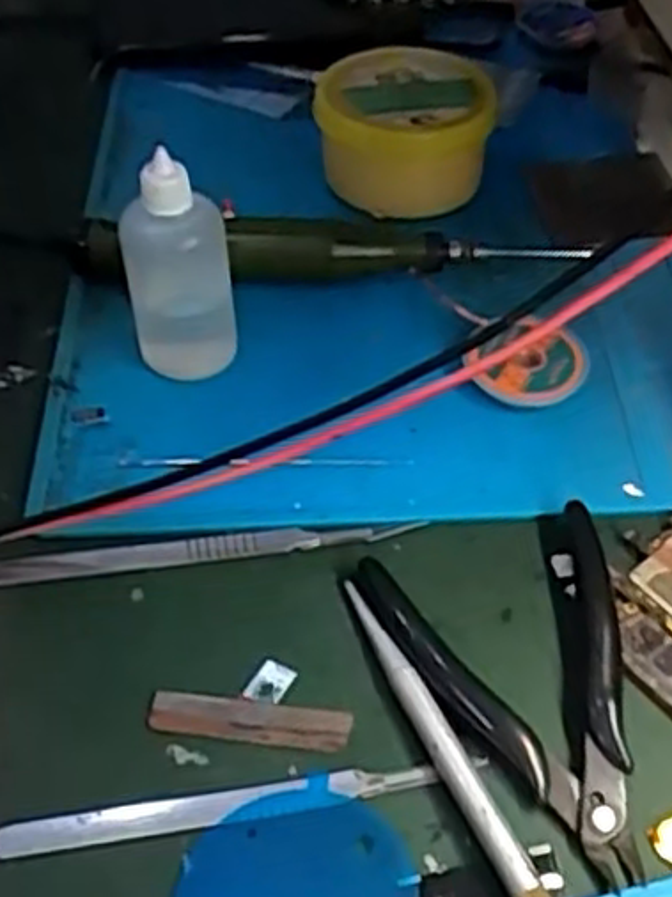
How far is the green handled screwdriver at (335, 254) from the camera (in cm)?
44.3
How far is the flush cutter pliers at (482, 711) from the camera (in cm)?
32.3
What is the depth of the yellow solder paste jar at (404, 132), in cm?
47.7
